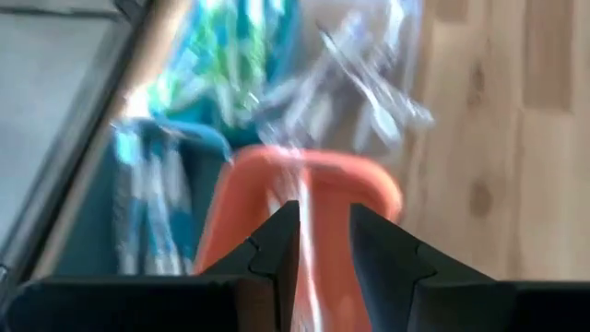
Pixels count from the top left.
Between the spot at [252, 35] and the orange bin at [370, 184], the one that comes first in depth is the orange bin at [370, 184].
